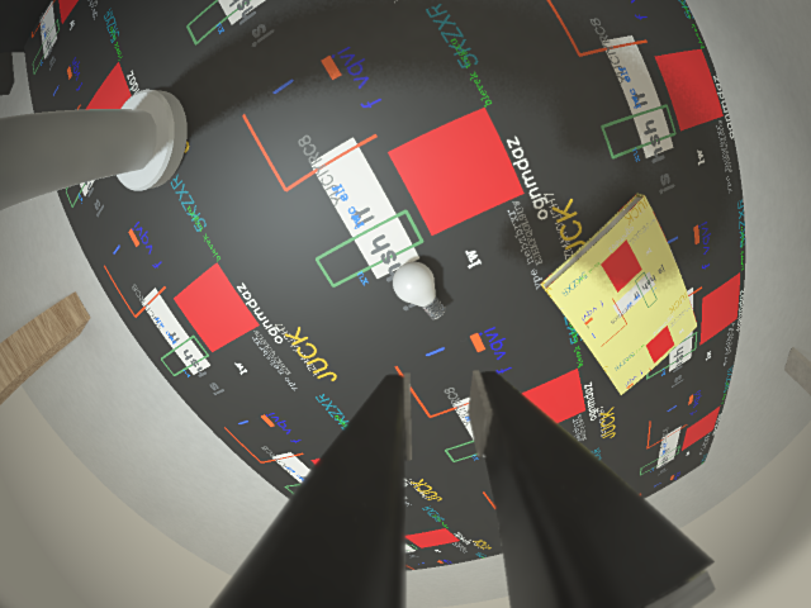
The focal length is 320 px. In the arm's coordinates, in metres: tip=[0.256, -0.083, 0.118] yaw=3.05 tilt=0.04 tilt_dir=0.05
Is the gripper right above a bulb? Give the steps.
Bulb: at (418, 288)
Spot straight below the gripper: (427, 253)
Offset right in the picture ≈ -0.007 m
Offset up in the picture ≈ -0.016 m
Picture right, in the arm's axes = (cos(yaw), sin(yaw)) = (cos(3.05), sin(3.05)) = (-0.996, 0.091)
Picture up, in the arm's axes = (-sin(yaw), cos(yaw)) = (-0.091, -0.996)
Move = offset right · picture right + offset up · picture up = -0.007 · (-0.996, 0.091) + (-0.016) · (-0.091, -0.996) = (0.008, 0.015) m
Goal = tip + move = (0.256, -0.083) + (0.008, 0.015) = (0.264, -0.068) m
Length of the move = √(0.008² + 0.015²) = 0.017 m
Lined up (within 0.02 m)? 0.017 < 0.02, so yes
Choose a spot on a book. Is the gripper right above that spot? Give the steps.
Book: at (625, 294)
Spot straight below the gripper: (427, 253)
Offset right in the picture ≈ 0.174 m
Offset up in the picture ≈ -0.025 m
Picture right, in the arm's axes = (cos(yaw), sin(yaw)) = (cos(3.05), sin(3.05)) = (-0.996, 0.091)
Picture up, in the arm's axes = (-sin(yaw), cos(yaw)) = (-0.091, -0.996)
Move = offset right · picture right + offset up · picture up = 0.174 · (-0.996, 0.091) + (-0.025) · (-0.091, -0.996) = (-0.171, 0.041) m
Goal = tip + move = (0.256, -0.083) + (-0.171, 0.041) = (0.085, -0.042) m
Length of the move = √((-0.171)² + 0.041²) = 0.176 m
Lined up (within 0.02 m)? 0.176 ≥ 0.02, so no
